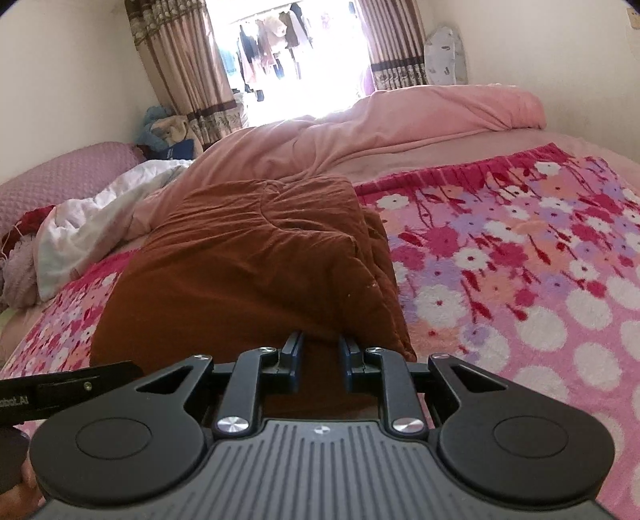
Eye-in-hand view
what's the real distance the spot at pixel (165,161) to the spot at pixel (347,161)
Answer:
1.50 meters
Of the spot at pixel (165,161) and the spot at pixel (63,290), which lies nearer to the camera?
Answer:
the spot at pixel (63,290)
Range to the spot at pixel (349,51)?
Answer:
2.31 meters
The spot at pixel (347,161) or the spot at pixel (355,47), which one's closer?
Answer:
the spot at pixel (347,161)
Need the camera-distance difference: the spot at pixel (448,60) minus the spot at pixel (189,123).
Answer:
-0.38 meters
